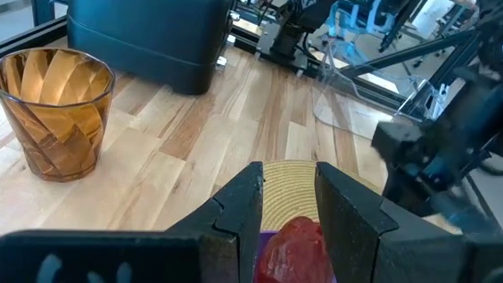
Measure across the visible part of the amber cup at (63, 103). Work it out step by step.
Actual span ≈ 13.3 cm
Endpoints: (38, 48), (93, 168)
Span in pixels = sqrt((93 - 38)^2 + (168 - 48)^2) = 132 px
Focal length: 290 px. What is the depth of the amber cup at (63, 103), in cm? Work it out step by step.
Depth = focal length * actual span / span in pixels = 290 * 13.3 / 132 = 29.2 cm
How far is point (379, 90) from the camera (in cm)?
73.7
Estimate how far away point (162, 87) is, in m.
0.483
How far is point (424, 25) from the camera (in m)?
3.853
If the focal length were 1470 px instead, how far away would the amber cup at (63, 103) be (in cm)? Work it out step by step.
Depth = focal length * actual span / span in pixels = 1470 * 13.3 / 132 = 148.1 cm
